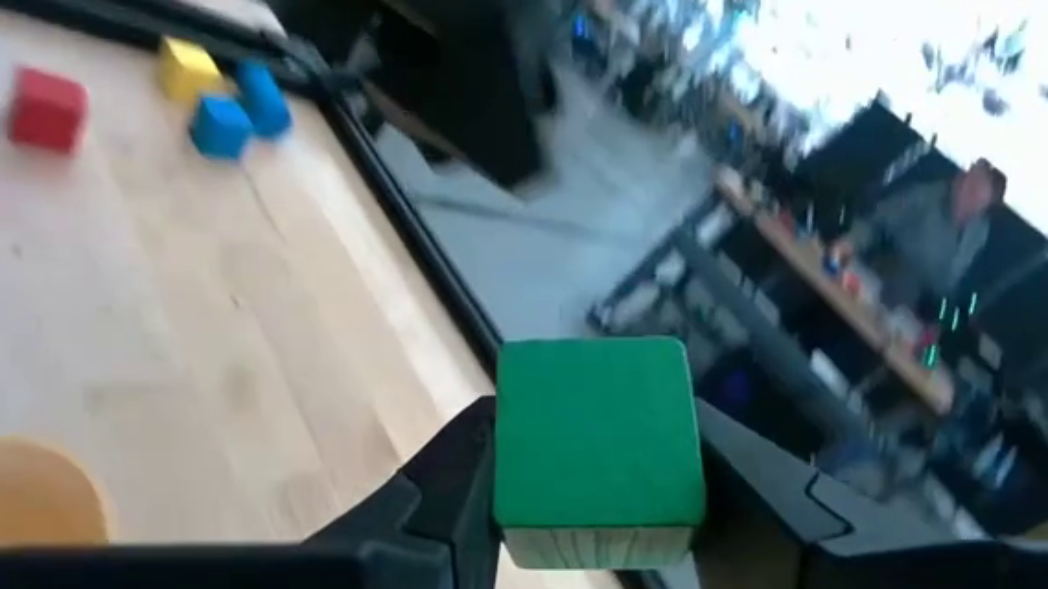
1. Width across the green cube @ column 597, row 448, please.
approximately 2.9 cm
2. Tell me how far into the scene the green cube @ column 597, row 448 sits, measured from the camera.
approximately 8.4 cm
